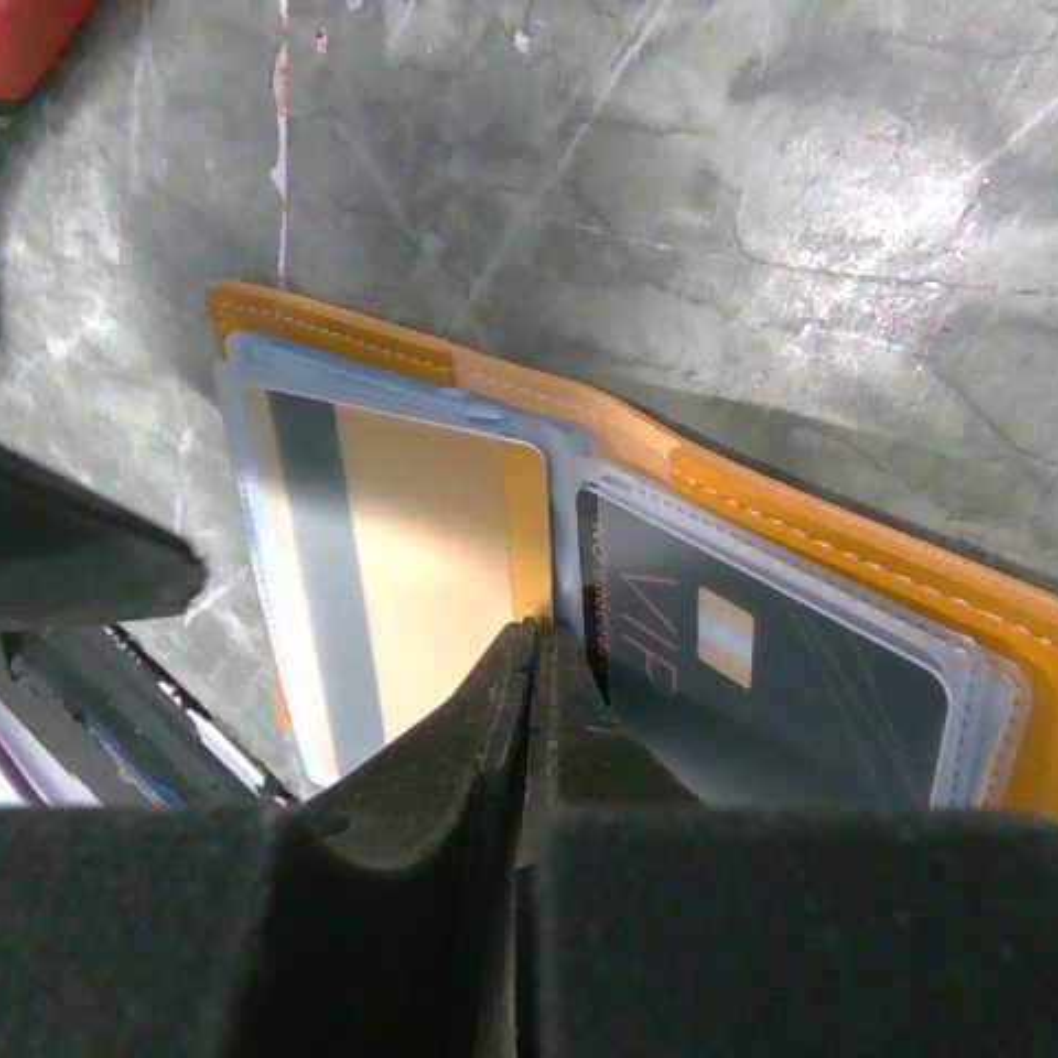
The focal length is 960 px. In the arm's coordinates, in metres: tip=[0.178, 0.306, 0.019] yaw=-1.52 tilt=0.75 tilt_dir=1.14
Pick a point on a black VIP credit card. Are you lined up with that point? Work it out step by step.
Black VIP credit card: pixel (781, 710)
Where the gripper would land if lowered straight down: (567, 623)
Gap right in the picture ≈ 0.044 m
Gap up in the picture ≈ 0.016 m (as if seen from straight overhead; perspective puts the point's pixel below the landing spot)
Picture right, in the arm's axes = (cos(yaw), sin(yaw)) = (cos(-1.52), sin(-1.52)) = (0.051, -0.999)
Picture up, in the arm's axes = (-sin(yaw), cos(yaw)) = (0.999, 0.051)
Move = gap right * picture right + gap up * picture up = 0.044 * (0.051, -0.999) + 0.016 * (0.999, 0.051) = (0.018, -0.043) m
Goal = tip + move = (0.178, 0.306) + (0.018, -0.043) = (0.196, 0.263) m
Distance to move = sqrt(0.018^2 + (-0.043)^2) = 0.047 m
Lined up (within 0.02 m)? 0.047 >= 0.02, so no
